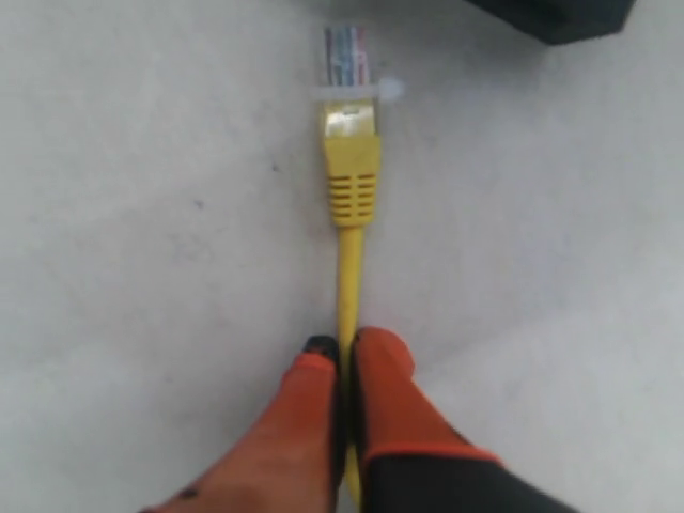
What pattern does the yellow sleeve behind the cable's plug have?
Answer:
Horizontal ridges or slots
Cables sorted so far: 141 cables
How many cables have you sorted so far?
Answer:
141 cables
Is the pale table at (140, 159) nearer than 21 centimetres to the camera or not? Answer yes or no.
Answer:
Yes.
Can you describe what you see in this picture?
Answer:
I see a yellow network cable with a clear plug lying on a pale surface, with my orange and black gripper fingers around the cable and a dark object at the top right.
